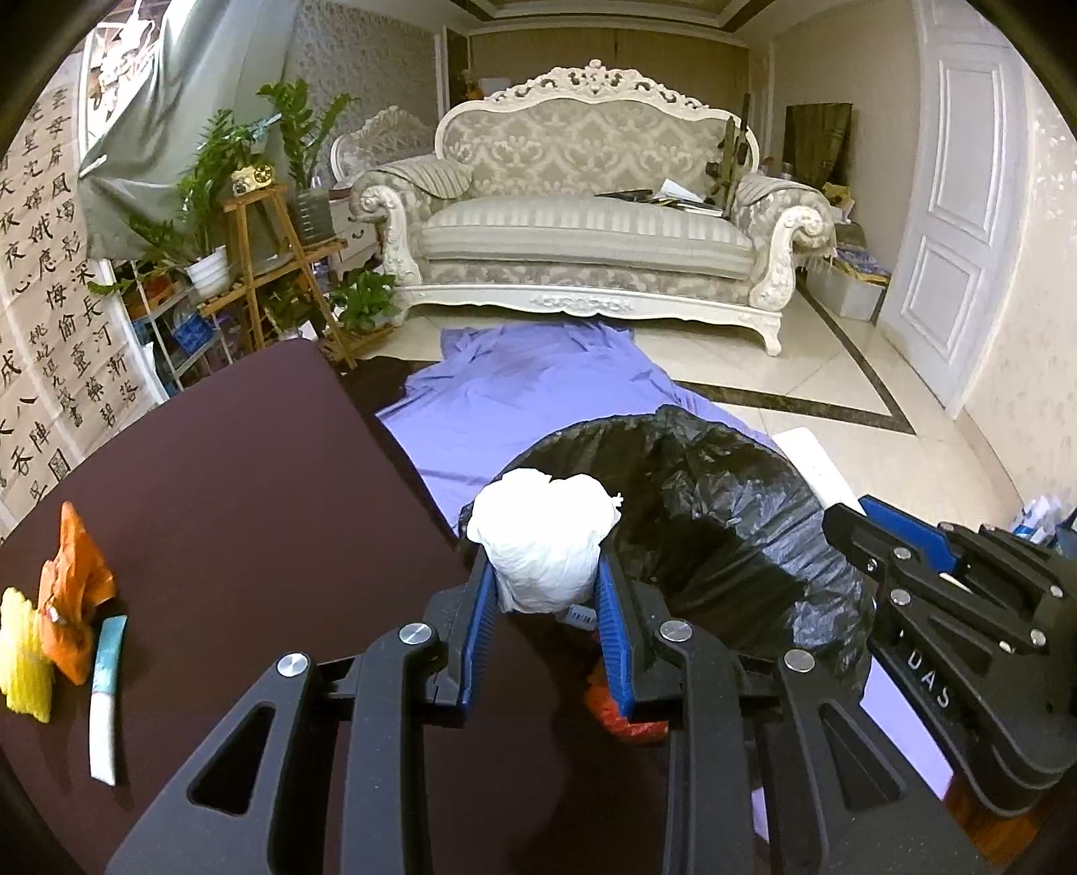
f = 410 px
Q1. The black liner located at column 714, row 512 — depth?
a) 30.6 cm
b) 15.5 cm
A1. a)

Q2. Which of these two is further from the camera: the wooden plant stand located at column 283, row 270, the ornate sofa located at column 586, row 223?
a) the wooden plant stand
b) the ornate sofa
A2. b)

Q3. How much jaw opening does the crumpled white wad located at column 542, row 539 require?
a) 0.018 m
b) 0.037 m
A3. b)

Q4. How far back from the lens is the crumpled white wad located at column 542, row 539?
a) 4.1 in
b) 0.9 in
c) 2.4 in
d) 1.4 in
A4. a)

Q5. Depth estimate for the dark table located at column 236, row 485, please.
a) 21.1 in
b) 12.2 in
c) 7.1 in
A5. c)

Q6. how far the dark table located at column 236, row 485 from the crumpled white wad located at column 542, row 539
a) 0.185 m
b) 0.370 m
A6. a)

